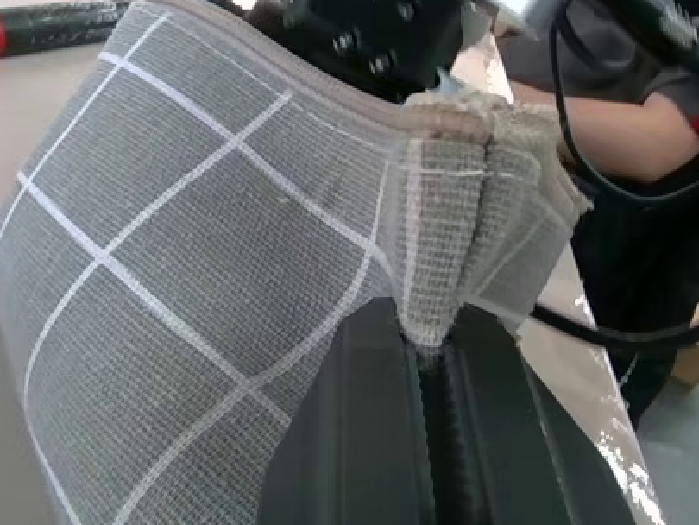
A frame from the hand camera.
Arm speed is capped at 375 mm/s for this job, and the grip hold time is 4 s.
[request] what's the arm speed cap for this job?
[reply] The arm speed cap is 375 mm/s.
[request] From the camera, how far is the spot at 171,292 in millimeters? Roughly is fine. Answer in JSON.
[reply] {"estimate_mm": 127}
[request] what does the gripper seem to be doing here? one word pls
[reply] Grasping
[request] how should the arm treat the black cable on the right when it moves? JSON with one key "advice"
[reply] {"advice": "keep clear of it so it doesn't snag or get pulled"}
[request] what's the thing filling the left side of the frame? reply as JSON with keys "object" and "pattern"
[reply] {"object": "fabric pouch", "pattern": "white grid lines on grey"}
[request] I need the actual distance from the pouch at 192,320 to the spot at 463,422, not the on-screen one. Use millimeters. Roughly is fine. Answer in JSON.
[reply] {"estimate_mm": 68}
